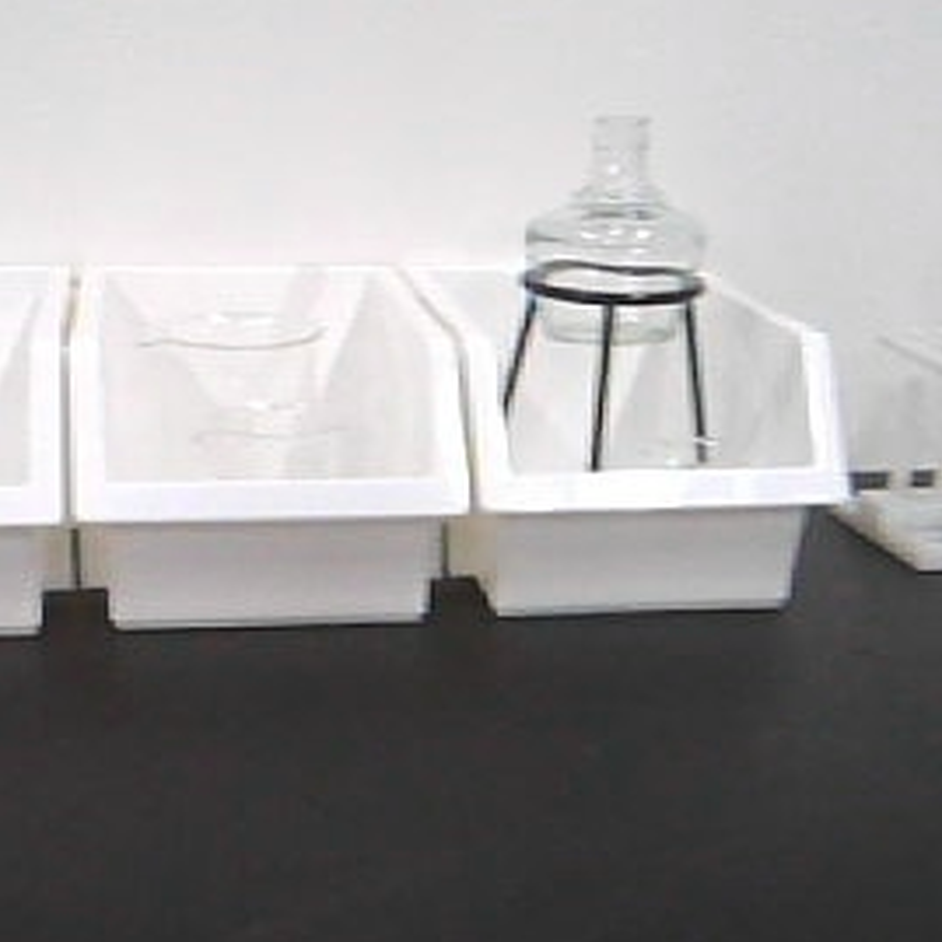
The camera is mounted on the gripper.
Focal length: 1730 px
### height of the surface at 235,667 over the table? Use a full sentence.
Relative to the table, the height of the surface at 235,667 is 0.0 centimeters.

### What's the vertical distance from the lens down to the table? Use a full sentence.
The camera is 25.1 centimeters above the table.

